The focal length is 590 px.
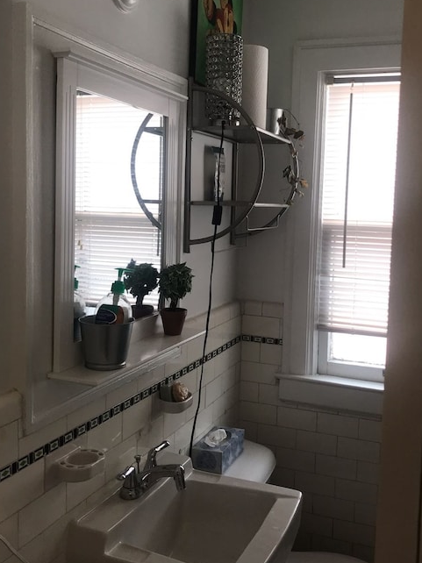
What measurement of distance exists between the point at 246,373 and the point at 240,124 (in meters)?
1.15

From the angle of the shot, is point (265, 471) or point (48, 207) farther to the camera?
point (265, 471)

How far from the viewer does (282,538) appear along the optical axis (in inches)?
60.6

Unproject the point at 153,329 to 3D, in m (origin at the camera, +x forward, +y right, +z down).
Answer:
(1.76, -0.17, 0.14)

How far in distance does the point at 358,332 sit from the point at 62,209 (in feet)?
4.98

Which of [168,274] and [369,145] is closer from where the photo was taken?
[168,274]

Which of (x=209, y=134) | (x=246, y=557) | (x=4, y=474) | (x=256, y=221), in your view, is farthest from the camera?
(x=256, y=221)

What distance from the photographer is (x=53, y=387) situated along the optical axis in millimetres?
1328

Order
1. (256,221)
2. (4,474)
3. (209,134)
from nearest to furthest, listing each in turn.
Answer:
(4,474), (209,134), (256,221)

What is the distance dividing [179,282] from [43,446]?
567mm

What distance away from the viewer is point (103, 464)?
1.36m

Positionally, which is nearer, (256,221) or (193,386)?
(193,386)

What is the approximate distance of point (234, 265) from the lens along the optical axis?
2547 mm

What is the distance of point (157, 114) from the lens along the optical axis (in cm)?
172

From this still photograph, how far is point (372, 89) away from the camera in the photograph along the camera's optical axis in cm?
233

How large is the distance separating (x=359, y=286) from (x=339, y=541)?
1.06 meters

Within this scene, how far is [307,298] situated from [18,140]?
1575 millimetres

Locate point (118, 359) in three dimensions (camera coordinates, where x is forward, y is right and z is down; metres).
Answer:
(1.38, -0.21, 0.18)

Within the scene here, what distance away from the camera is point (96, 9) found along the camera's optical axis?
140 cm

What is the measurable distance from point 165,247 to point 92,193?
410 millimetres

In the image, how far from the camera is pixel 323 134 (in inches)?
94.6

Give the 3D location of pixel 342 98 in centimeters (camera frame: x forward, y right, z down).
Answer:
(238, 54, -75)

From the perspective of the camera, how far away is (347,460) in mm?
2465
